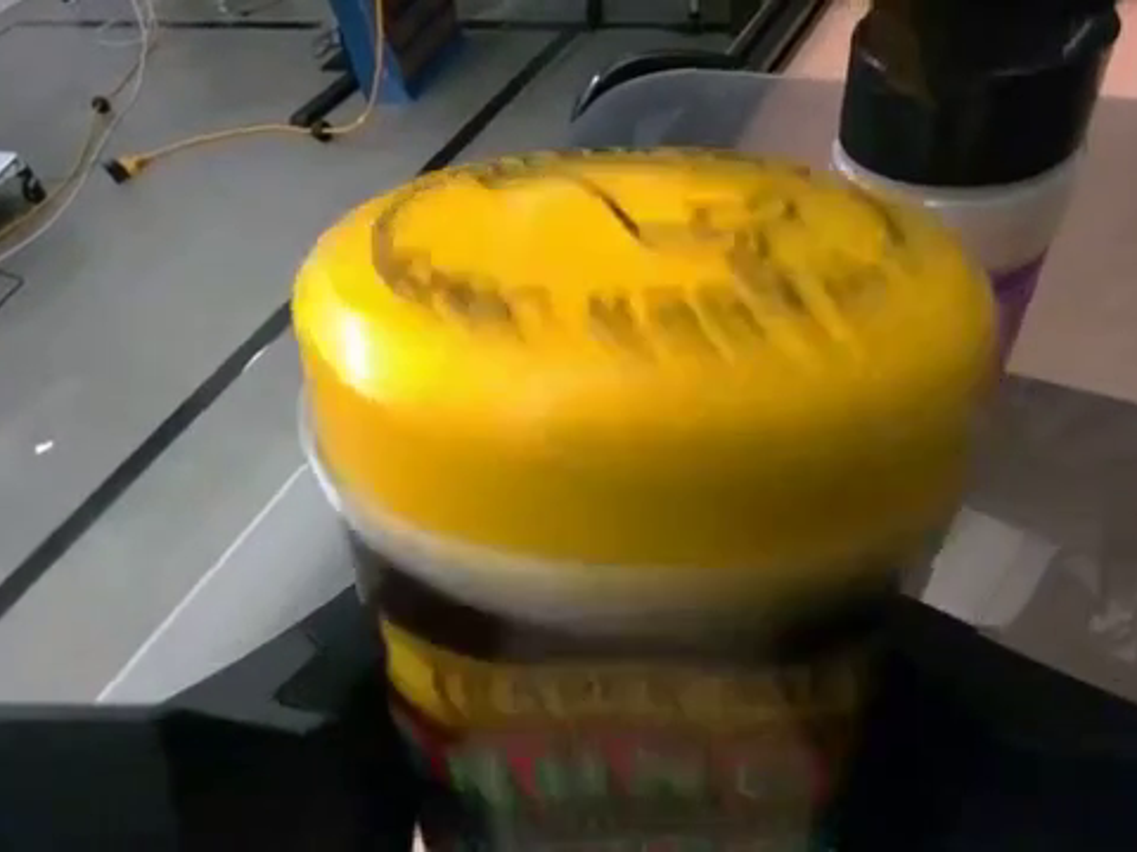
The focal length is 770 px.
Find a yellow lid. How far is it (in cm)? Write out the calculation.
Pixel: (645, 346)
Edges: (302, 345), (988, 371)
Span in the image = √((988 − 302)² + (371 − 345)²) = 686 px
Physical span ≈ 5.2 cm
Distance from the camera = focal length × physical span ÷ span in the image = 770 × 5.2 ÷ 686 = 5.8 cm
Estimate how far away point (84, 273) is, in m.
2.17
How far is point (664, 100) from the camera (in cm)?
22.9
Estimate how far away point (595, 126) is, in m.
0.23
